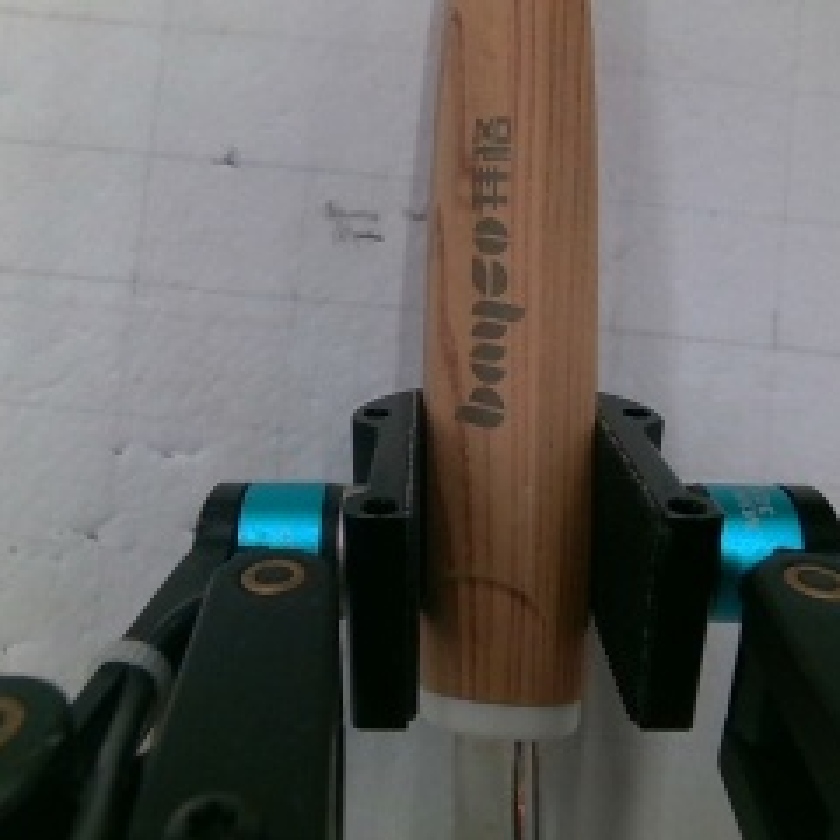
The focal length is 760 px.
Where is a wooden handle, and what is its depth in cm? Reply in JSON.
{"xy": [512, 271], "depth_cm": 8.0}
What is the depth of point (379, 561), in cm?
6.9
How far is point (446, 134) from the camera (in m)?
0.09
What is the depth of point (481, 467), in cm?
7.9
